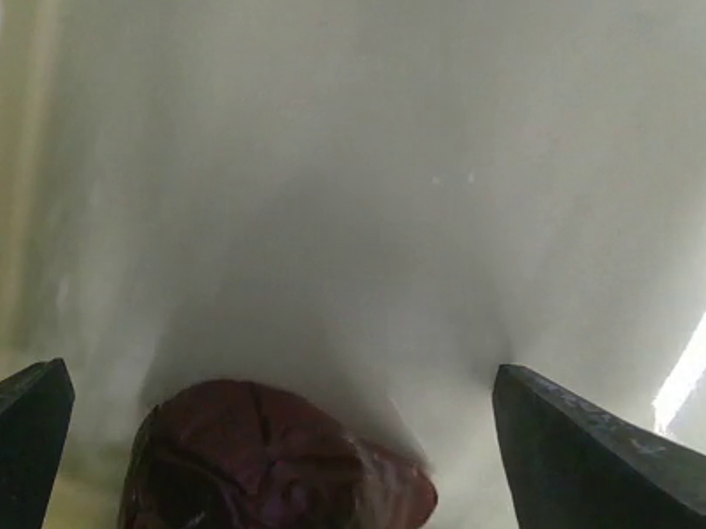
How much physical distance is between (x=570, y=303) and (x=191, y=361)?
7.7 cm

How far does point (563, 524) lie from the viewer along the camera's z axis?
114mm

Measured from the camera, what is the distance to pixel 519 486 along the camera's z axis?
136 millimetres

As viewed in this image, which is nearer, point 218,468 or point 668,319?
point 218,468

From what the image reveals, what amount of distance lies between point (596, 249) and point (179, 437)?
0.278 ft

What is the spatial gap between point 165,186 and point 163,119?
0.041 ft

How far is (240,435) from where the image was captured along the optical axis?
0.135 m

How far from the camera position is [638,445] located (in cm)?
10.2

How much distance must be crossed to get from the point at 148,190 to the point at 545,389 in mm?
80

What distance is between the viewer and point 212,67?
5.16 inches

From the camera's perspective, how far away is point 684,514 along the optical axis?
0.081 m

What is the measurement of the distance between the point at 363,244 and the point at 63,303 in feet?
0.205

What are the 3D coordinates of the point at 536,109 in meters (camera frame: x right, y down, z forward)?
(0.031, -0.027, 0.134)

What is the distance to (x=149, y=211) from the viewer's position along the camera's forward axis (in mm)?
142

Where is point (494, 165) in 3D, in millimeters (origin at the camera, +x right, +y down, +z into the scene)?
(25, -18, 138)

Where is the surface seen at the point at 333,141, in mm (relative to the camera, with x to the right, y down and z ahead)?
(-4, -22, 137)

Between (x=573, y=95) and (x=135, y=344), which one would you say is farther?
(x=135, y=344)

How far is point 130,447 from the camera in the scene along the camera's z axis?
0.164 m

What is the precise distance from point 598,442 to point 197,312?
8.2 centimetres

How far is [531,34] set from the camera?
5.09 inches
